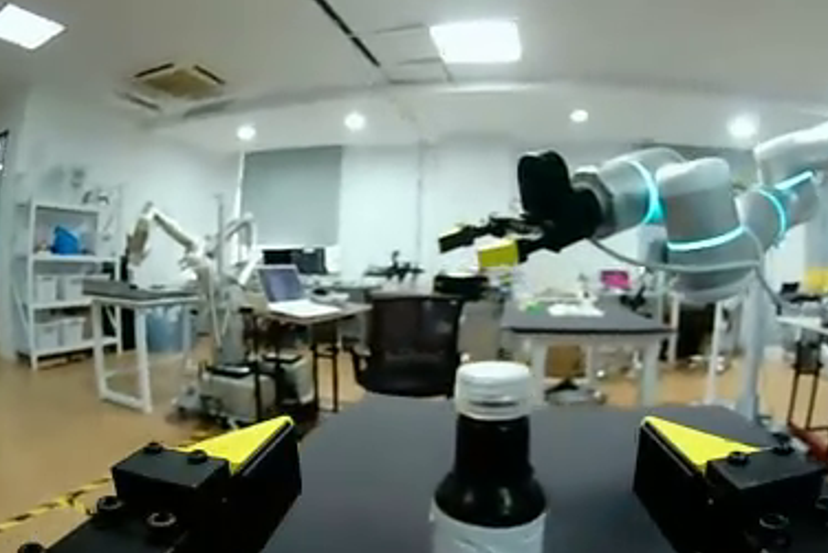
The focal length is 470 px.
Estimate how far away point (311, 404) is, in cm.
242.4
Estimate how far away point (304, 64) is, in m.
2.76
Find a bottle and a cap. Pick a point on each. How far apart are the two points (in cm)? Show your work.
Bottle: pixel (489, 501), depth ~ 19.9 cm
Cap: pixel (494, 386), depth ~ 21.7 cm
Offset across the image ~ 5.4 cm
Depth offset = 21.7 - 19.9 = 1.8 cm
Distance = sqrt(offset across the image**2 + depth offset**2) = sqrt(5.4**2 + 1.8**2) = 5.7 cm
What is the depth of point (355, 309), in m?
2.17
